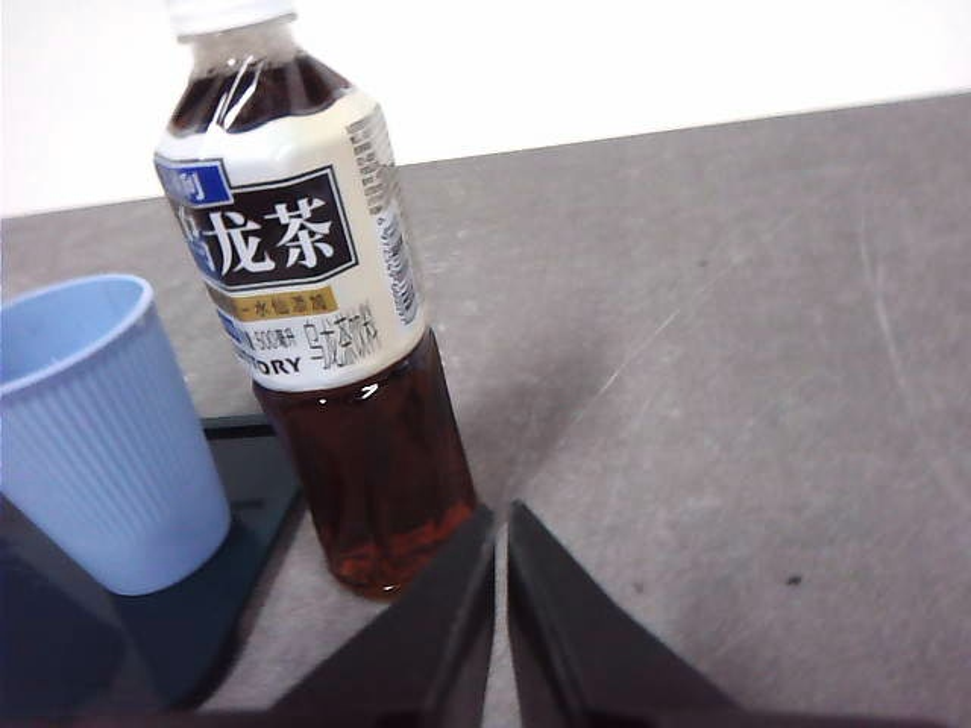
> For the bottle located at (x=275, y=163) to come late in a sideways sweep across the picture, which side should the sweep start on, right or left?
Right.
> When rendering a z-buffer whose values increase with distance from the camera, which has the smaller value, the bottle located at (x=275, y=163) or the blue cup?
The bottle.
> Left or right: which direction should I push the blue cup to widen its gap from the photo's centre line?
Left.
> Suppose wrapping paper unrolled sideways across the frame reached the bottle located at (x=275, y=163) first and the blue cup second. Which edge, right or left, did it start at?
Right.
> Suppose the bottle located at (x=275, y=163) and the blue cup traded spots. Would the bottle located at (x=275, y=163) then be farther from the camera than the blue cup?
Yes.
